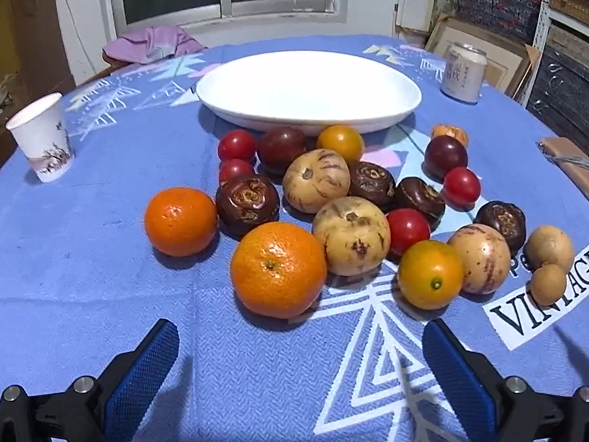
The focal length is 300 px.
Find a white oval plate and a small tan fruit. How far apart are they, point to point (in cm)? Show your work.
White oval plate: at (308, 90), depth ≈ 34.3 cm
Small tan fruit: at (351, 227), depth ≈ 14.9 cm
Gap in the image plane ≈ 18.4 cm
Depth gap = 34.3 - 14.9 = 19.4 cm
Distance = √(gap in the image plane² + depth gap²) = √(18.4² + 19.4²) = 26.7 cm
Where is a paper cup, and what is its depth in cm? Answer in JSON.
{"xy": [53, 160], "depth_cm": 23.1}
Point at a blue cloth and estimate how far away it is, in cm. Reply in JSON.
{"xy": [313, 432], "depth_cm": 11.2}
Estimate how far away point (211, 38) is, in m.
1.13
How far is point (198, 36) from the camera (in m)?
1.10
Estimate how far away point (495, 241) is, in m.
0.14
